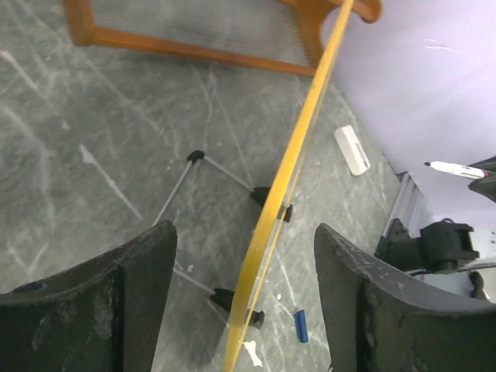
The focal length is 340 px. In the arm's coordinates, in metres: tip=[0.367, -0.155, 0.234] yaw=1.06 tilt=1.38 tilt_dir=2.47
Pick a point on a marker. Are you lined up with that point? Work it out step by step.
Marker: at (456, 170)
Spot straight below the gripper: (244, 227)
Offset right in the image ≈ 0.214 m
Offset up in the image ≈ 0.093 m
Image right, in the arm's axes = (cos(yaw), sin(yaw)) = (cos(1.06), sin(1.06)) = (0.489, 0.872)
Image up, in the arm's axes = (-sin(yaw), cos(yaw)) = (-0.872, 0.489)
Move = offset right × image right + offset up × image up = 0.214 × (0.489, 0.872) + 0.093 × (-0.872, 0.489) = (0.024, 0.232) m
New position = tip + move = (0.367, -0.155) + (0.024, 0.232) = (0.391, 0.077) m
Distance to move = √(0.024² + 0.232²) = 0.233 m
Lined up (within 0.02 m)? 0.233 ≥ 0.02, so no
